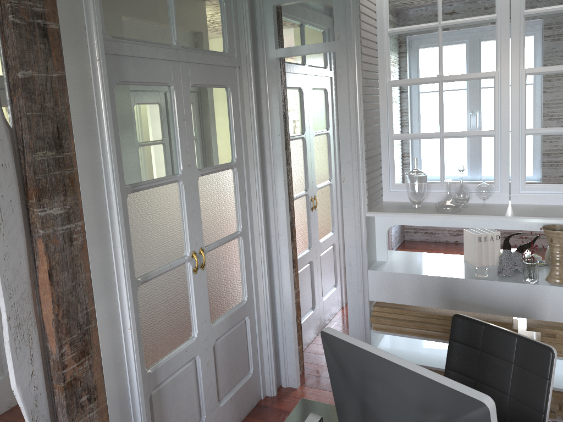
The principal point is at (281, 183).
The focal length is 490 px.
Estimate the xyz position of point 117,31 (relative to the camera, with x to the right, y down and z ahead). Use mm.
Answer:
(-682, -635, 2028)

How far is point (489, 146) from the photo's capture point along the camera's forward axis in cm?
280

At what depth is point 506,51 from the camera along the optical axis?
266 cm

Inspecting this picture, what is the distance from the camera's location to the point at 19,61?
1569mm

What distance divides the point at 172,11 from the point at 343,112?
42.2 inches

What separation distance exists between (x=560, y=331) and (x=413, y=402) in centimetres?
178

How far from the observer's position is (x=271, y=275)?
314cm

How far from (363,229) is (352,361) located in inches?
64.5

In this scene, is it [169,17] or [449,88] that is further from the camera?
[449,88]

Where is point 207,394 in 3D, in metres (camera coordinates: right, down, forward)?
(-0.39, 1.12, 2.59)

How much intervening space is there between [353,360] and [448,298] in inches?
64.6

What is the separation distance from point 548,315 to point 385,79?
1.57 m

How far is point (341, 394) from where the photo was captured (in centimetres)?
132

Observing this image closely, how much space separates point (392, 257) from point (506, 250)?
678mm

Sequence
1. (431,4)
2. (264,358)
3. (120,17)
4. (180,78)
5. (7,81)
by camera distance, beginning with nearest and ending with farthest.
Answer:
(7,81) → (120,17) → (180,78) → (431,4) → (264,358)

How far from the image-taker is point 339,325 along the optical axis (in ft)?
13.5

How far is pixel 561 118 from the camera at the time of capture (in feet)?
8.60

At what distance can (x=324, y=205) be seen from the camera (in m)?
4.13

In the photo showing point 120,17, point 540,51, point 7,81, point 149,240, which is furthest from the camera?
point 540,51

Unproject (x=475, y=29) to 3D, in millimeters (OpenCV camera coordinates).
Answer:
(1092, -868, 2735)

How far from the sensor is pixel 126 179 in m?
2.08

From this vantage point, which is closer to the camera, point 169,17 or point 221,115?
point 169,17
